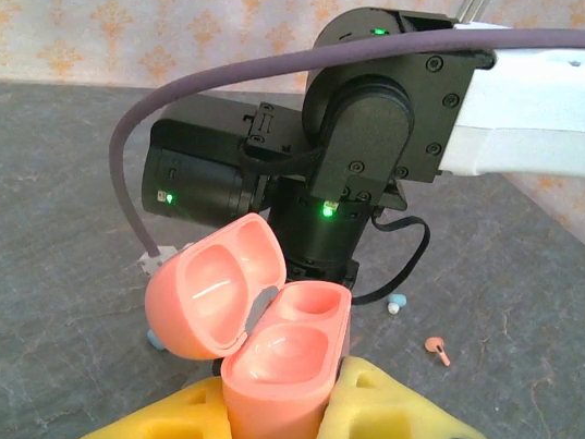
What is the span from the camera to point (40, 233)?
1.357 ft

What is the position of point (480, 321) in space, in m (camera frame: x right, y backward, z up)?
(0.226, -0.520, -0.123)

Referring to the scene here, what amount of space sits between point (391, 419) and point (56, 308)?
1.212ft

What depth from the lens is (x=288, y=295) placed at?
0.11 metres

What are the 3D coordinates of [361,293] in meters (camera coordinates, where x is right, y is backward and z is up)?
(0.078, -0.493, -0.085)

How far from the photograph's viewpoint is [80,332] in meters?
0.35

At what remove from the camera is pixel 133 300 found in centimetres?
39.2

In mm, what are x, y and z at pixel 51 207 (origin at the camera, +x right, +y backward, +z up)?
(-257, -443, 13)

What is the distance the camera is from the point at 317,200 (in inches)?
8.82

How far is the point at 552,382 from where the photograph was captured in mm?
483

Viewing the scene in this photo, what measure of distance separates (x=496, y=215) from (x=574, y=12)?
38.9 cm

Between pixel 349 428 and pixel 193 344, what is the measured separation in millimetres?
29

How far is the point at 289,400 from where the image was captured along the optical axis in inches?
2.73

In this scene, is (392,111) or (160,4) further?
(160,4)

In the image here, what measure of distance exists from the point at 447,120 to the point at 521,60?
0.04m

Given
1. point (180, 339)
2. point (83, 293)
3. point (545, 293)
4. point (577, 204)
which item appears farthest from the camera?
point (577, 204)

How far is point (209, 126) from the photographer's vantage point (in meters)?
0.21

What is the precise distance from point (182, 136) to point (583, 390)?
527 mm

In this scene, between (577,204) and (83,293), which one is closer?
(83,293)

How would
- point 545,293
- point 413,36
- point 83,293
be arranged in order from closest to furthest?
point 413,36 → point 83,293 → point 545,293

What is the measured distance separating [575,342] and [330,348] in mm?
593

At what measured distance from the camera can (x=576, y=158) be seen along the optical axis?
0.20m

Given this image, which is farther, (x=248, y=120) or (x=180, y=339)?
(x=248, y=120)
